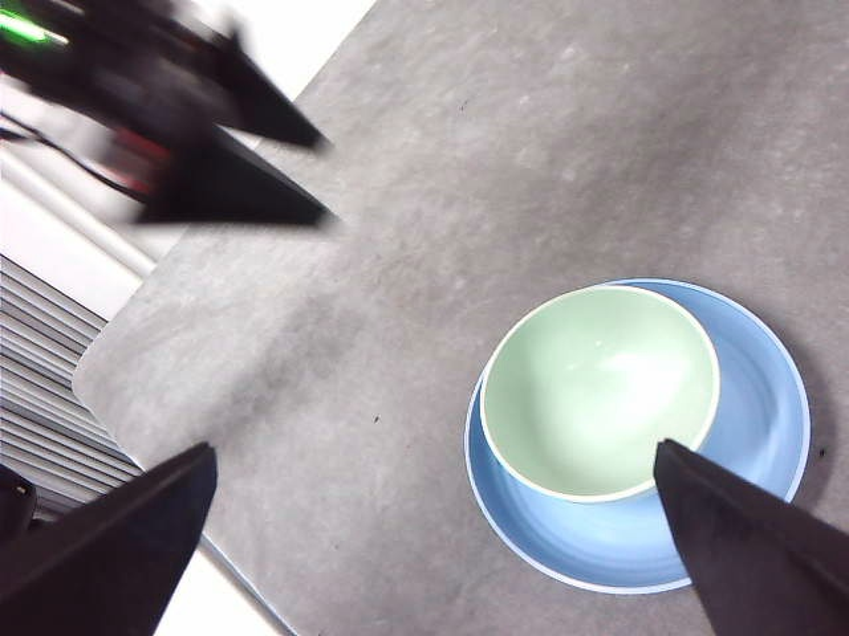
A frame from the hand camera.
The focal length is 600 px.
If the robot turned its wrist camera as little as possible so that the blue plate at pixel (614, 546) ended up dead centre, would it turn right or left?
right

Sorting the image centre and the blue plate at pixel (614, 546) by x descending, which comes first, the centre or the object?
the object

